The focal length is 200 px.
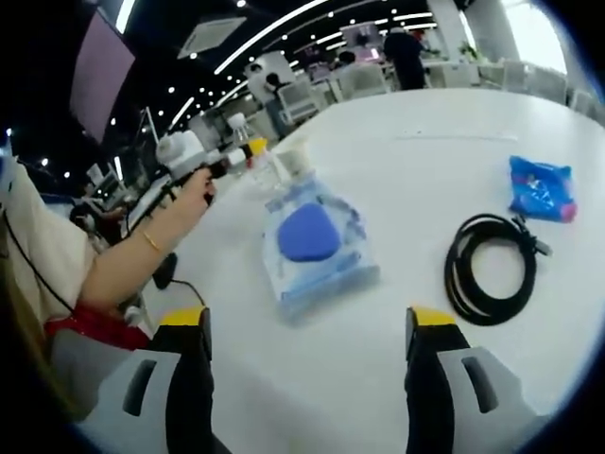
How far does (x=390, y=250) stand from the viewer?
196 millimetres

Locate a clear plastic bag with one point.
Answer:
(326, 282)

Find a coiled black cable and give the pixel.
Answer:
(493, 267)

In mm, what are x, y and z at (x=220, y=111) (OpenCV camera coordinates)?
(-2293, -2950, 4375)

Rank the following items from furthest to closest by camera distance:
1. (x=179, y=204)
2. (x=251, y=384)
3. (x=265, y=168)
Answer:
(x=265, y=168), (x=179, y=204), (x=251, y=384)

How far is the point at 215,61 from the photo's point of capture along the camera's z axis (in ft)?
10.583

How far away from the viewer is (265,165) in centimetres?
37.8

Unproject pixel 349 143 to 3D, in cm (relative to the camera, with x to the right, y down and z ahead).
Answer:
(10.1, -19.0, 44.9)

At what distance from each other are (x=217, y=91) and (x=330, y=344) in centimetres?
575.8

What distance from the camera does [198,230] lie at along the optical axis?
0.450 meters

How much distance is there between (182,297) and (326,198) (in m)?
0.295

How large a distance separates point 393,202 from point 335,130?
42.2 centimetres

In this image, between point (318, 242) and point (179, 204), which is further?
point (179, 204)

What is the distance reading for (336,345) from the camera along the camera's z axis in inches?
5.78

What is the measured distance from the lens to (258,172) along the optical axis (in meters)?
0.382

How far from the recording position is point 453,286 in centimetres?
13.0

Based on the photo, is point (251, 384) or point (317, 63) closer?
point (251, 384)

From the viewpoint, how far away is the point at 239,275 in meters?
0.265

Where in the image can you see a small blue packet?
[541,188]
